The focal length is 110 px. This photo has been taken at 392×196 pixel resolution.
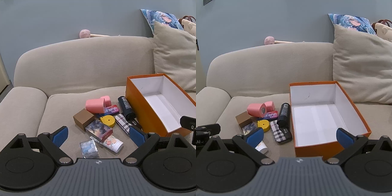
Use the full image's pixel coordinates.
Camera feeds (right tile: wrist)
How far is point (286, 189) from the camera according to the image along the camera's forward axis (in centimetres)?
3.5

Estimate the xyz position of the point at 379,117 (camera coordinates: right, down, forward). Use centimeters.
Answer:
(38.7, 8.6, 40.2)

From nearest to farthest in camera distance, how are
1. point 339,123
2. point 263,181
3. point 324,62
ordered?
point 263,181, point 339,123, point 324,62

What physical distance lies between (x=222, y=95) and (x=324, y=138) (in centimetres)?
66.2

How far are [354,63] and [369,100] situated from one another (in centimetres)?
20.2

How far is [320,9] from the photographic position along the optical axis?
595 millimetres

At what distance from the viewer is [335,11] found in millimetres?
586

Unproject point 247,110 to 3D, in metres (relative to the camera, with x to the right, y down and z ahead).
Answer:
(-0.196, 0.053, 0.447)

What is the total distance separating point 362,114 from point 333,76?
0.821 ft

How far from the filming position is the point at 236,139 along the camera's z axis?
7.6 centimetres

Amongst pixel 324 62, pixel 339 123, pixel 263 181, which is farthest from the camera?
pixel 324 62

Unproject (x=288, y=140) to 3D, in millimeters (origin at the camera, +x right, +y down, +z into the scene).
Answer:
(-18, 146, 370)

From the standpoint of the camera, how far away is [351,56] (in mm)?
475

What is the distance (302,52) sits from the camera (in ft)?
1.997

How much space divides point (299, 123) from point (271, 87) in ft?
1.033

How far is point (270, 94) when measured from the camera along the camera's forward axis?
2.178 feet

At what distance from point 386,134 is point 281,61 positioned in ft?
2.111

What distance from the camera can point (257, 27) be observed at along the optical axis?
2.252 ft

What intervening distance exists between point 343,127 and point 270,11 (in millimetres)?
855

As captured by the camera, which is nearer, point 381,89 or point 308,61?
point 381,89

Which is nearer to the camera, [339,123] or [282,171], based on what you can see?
[282,171]

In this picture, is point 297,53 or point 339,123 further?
point 297,53

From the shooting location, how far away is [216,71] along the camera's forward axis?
0.653 metres
